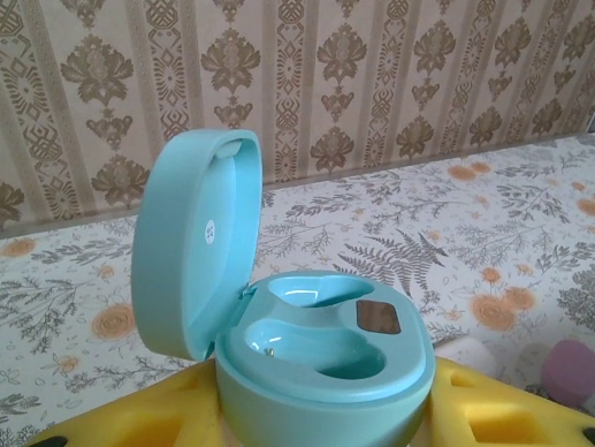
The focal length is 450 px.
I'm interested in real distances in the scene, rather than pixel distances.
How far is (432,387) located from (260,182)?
62mm

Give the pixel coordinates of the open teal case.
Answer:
[317, 363]

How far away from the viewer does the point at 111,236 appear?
511mm

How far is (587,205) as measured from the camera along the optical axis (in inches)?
23.93

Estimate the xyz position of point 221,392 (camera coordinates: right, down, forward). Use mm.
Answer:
(-13, 29, 78)

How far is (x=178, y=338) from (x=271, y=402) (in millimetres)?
18

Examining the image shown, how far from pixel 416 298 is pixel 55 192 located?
430mm

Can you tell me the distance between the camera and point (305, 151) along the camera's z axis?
0.632 meters

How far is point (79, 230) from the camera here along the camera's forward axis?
0.515 metres

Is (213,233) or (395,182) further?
(395,182)

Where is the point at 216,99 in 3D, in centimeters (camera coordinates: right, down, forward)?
(-9.6, -14.8, 53.9)

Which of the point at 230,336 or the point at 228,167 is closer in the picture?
the point at 230,336

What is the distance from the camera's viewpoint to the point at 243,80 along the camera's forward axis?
0.535 metres

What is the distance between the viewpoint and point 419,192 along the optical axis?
0.610 m

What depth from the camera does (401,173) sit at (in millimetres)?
647

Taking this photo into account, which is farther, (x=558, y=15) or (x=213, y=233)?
(x=558, y=15)

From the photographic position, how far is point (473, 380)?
79 mm

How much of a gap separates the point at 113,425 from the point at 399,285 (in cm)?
42.8
